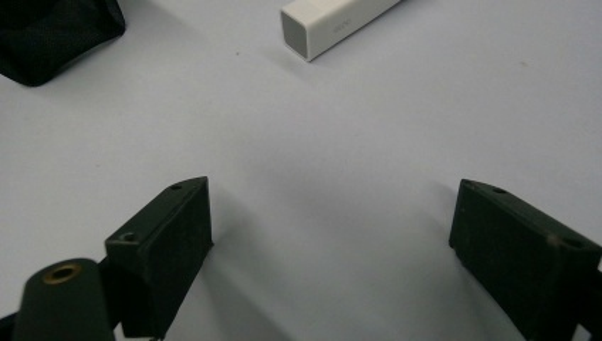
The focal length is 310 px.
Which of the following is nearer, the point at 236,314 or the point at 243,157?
the point at 236,314

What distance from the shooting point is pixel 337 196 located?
11.0 centimetres

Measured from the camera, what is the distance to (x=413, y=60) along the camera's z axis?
142 millimetres

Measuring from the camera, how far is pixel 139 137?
0.13 m

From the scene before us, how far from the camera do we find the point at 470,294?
93 millimetres

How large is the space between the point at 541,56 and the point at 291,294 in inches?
6.00

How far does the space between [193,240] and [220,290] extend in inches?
1.04

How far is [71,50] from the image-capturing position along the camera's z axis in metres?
0.14

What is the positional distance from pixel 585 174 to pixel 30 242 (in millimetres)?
198

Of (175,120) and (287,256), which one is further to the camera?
(175,120)

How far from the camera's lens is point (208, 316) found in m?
0.09

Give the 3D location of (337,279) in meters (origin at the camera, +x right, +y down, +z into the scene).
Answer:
(0.011, 0.034, 0.096)

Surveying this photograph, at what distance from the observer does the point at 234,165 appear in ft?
0.39

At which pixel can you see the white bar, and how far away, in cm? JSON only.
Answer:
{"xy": [334, 24], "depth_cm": 13.6}

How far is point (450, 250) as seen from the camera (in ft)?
0.33

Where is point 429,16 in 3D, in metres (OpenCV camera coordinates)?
(0.066, -0.079, 0.157)

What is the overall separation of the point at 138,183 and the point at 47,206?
1.30 inches
